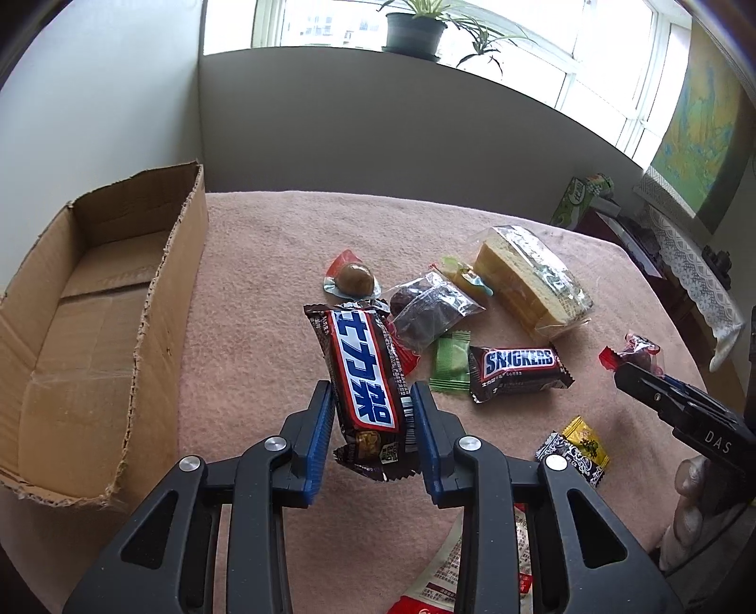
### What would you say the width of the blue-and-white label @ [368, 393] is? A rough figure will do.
15 millimeters.

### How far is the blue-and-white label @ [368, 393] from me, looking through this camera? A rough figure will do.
104 millimeters.

